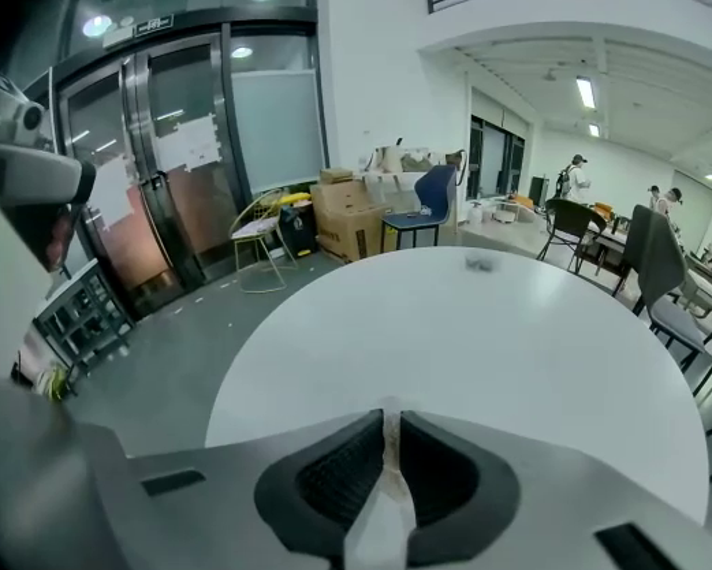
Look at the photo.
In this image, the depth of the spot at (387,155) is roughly 1.775 m.
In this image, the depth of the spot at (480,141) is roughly 3.388 m.
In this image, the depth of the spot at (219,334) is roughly 1.363 m.
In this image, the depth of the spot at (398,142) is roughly 1.735 m.
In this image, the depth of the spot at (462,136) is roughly 2.764 m.
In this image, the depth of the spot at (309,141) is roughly 2.139 m.
